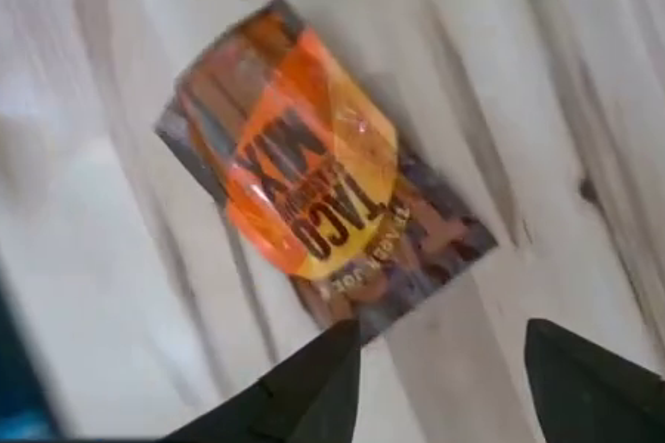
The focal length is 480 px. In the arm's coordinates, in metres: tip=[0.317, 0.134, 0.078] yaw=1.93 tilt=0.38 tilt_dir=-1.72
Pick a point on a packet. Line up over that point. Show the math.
Packet: at (274, 129)
Going straight down, the gripper lands at: (498, 267)
Offset right in the picture: about -0.076 m
Offset up in the picture: about 0.051 m
Picture right, in the arm's axes = (cos(yaw), sin(yaw)) = (cos(1.93), sin(1.93)) = (-0.352, 0.936)
Picture up, in the arm's axes = (-sin(yaw), cos(yaw)) = (-0.936, -0.352)
Move = offset right * picture right + offset up * picture up = -0.076 * (-0.352, 0.936) + 0.051 * (-0.936, -0.352) = (-0.021, -0.089) m
New position = tip + move = (0.317, 0.134) + (-0.021, -0.089) = (0.296, 0.045) m
Length of the move = sqrt((-0.021)^2 + (-0.089)^2) = 0.091 m
Lined up before the move (within 0.02 m)? 0.091 >= 0.02, so no
